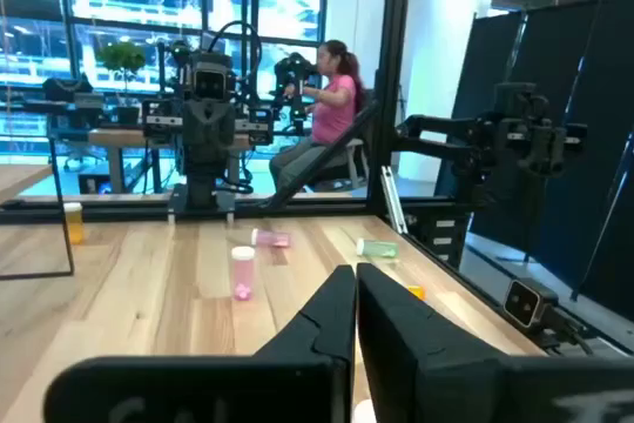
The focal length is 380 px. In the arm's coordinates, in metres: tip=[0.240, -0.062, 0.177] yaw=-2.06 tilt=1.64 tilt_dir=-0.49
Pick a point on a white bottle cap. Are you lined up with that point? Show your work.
White bottle cap: at (242, 253)
Going straight down, the gripper lands: below the image
Gap right in the image ≈ -0.094 m
Gap up in the image ≈ 0.325 m
Image right, in the arm's axes = (cos(yaw), sin(yaw)) = (cos(-2.06), sin(-2.06)) = (-0.470, -0.883)
Image up, in the arm's axes = (-sin(yaw), cos(yaw)) = (0.883, -0.470)
Move = gap right · image right + gap up · image up = -0.094 · (-0.470, -0.883) + 0.325 · (0.883, -0.470) = (0.331, -0.070) m
Goal = tip + move = (0.240, -0.062) + (0.331, -0.070) = (0.571, -0.132) m
Distance to move = √(0.331² + (-0.070)²) = 0.338 m
Lined up (within 0.02 m)? 0.338 ≥ 0.02, so no
